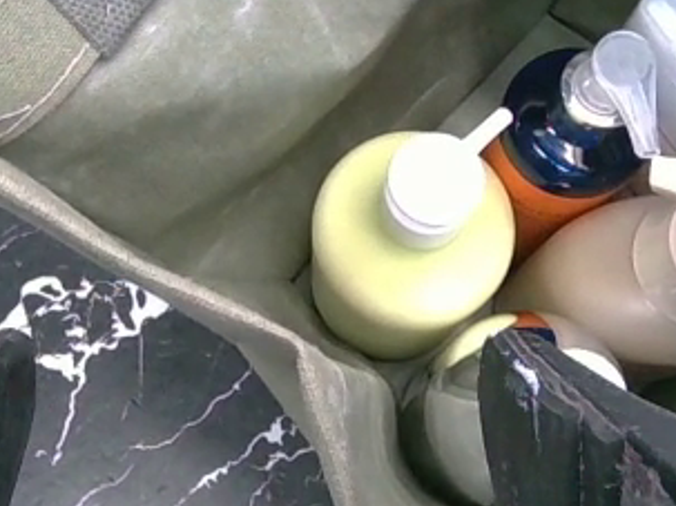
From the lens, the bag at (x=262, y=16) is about 24.0 cm away.
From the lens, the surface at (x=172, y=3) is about 21.5 cm away.
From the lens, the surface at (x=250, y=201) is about 34.4 cm away.
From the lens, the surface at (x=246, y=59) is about 24.5 cm away.
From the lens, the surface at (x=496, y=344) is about 14.1 cm away.
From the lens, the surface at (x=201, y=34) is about 22.7 cm away.
